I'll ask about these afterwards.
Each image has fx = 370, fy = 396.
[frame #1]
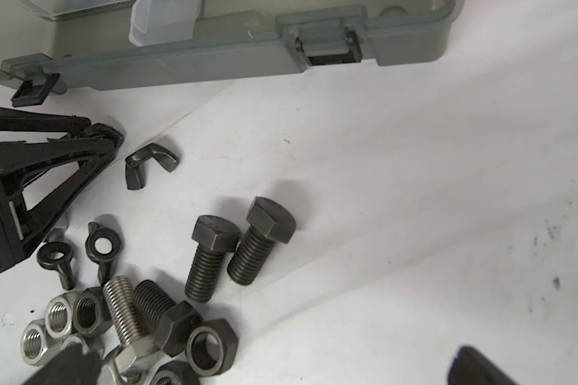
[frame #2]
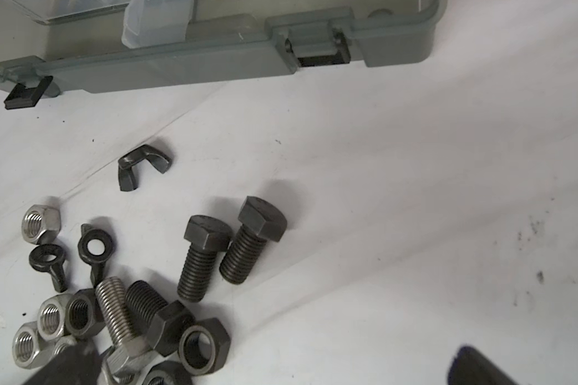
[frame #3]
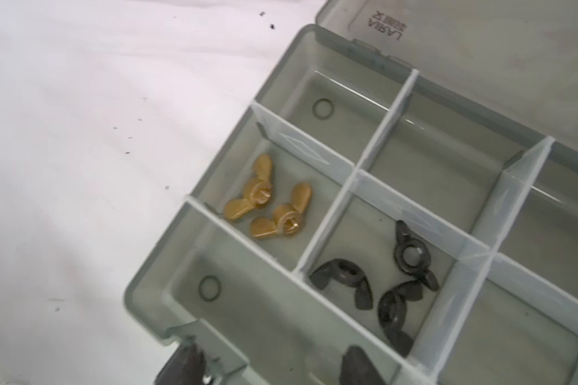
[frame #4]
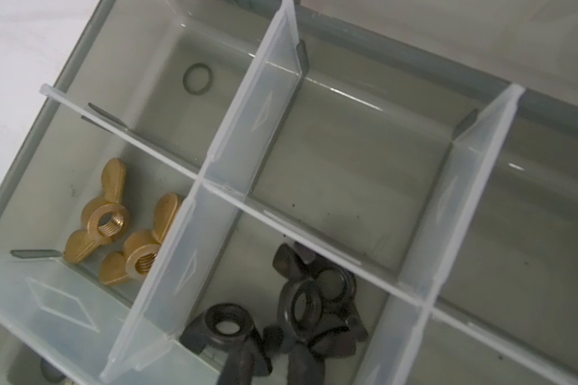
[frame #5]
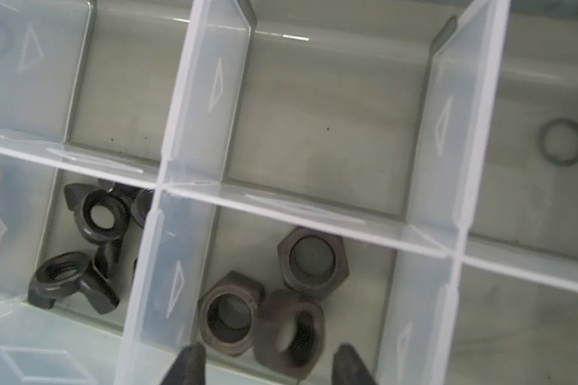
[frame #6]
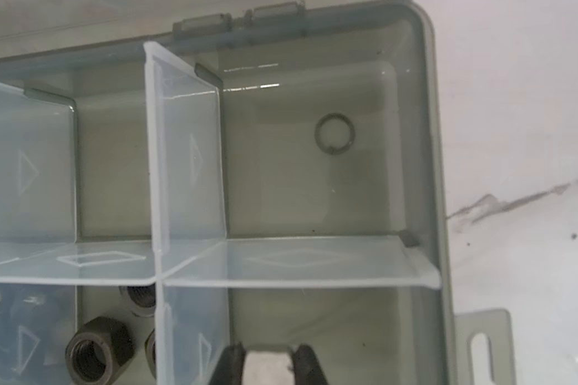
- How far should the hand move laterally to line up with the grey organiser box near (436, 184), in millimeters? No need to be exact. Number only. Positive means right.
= 44
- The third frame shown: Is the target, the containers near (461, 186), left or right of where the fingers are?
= right
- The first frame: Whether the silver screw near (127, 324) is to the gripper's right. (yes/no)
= no
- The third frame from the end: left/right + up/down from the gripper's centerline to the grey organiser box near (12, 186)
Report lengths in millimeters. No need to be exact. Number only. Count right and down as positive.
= [-95, -13]
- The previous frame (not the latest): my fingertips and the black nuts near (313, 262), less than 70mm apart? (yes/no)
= yes
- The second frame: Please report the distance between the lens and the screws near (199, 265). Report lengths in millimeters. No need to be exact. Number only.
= 196
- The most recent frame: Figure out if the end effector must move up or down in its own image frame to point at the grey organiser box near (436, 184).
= up
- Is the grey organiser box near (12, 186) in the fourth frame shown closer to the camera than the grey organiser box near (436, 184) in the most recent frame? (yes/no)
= no
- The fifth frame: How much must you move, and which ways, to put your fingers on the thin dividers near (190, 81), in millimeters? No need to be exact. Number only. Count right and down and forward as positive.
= [-19, -59, 36]
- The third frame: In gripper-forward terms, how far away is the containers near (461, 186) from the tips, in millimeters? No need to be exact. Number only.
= 140
